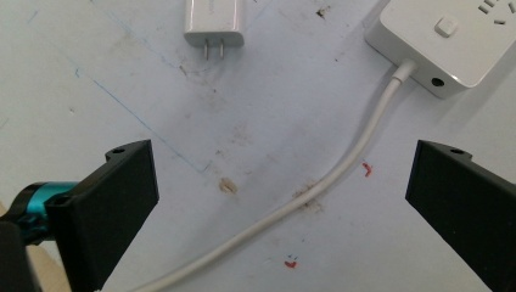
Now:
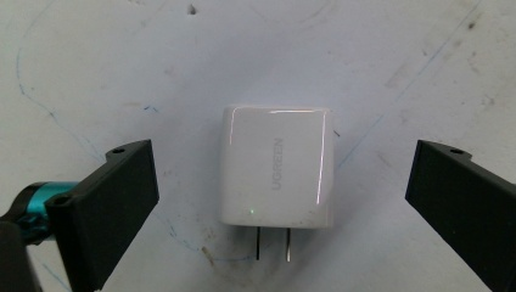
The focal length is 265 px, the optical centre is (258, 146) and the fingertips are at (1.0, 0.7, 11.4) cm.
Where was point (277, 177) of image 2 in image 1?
[211, 8]
